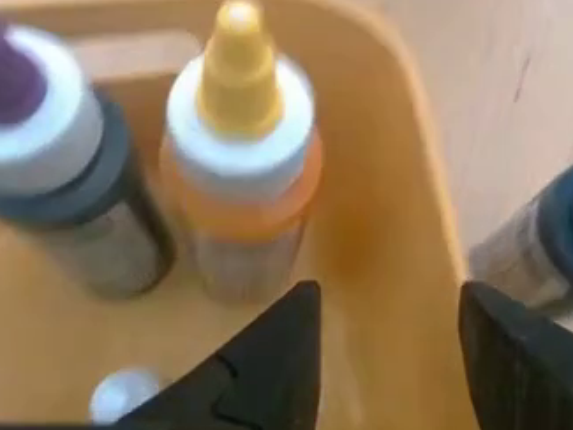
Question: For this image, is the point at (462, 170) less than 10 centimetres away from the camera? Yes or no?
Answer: No

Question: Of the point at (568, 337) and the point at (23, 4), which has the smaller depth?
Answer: The point at (568, 337)

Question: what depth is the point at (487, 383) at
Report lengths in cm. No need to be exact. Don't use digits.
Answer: Nine centimetres

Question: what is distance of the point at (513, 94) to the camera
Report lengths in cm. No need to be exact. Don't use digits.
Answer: Twenty-three centimetres

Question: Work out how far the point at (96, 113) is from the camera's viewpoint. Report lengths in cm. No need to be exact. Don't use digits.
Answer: Eleven centimetres

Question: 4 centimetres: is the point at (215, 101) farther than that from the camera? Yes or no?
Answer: Yes

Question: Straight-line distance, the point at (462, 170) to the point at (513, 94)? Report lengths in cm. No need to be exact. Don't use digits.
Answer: Four centimetres

